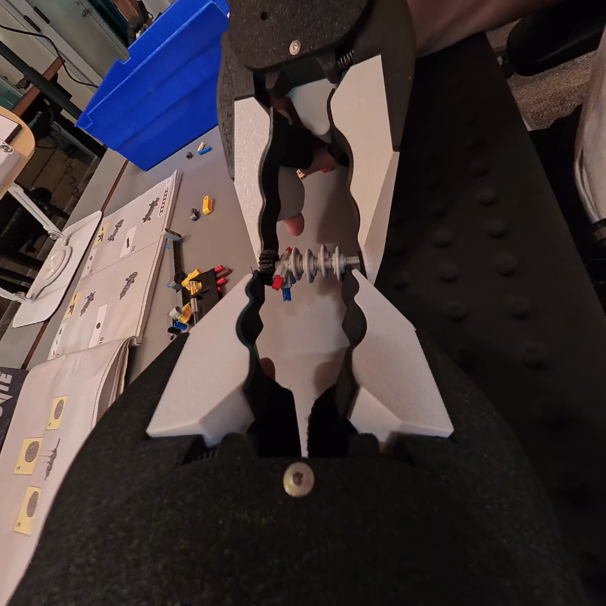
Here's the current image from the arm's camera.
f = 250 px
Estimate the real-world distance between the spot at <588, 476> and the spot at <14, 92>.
526.0 cm.
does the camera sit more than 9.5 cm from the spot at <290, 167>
Yes.
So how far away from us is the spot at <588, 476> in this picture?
8.5 cm.
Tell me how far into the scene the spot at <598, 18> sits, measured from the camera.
19.0 cm.
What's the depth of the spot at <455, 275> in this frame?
12.9 cm.
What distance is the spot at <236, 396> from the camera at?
7.0 cm.
